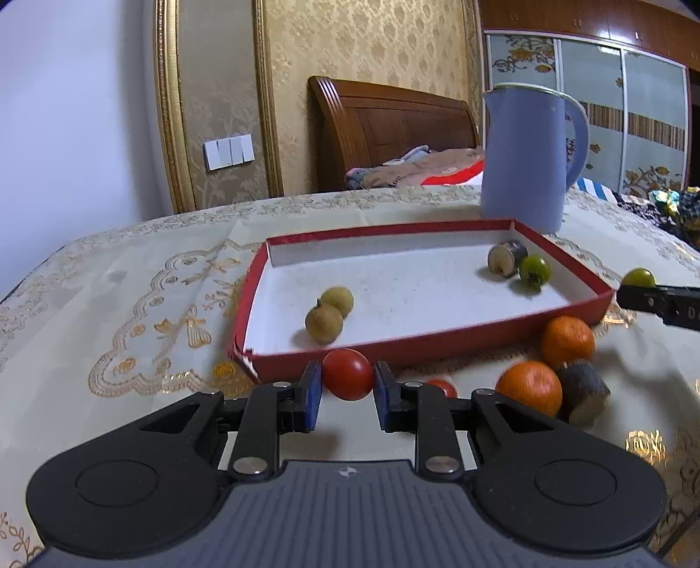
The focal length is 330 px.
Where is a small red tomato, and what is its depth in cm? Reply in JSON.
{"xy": [346, 369], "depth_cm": 13.6}
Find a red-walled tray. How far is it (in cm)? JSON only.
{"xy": [428, 300], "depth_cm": 29.0}
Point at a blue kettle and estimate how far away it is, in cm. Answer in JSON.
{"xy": [526, 182], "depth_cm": 41.8}
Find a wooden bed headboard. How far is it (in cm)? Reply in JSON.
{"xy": [372, 123], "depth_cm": 133.2}
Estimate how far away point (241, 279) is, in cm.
34.2
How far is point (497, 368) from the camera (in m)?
0.213
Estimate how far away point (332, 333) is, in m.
0.239
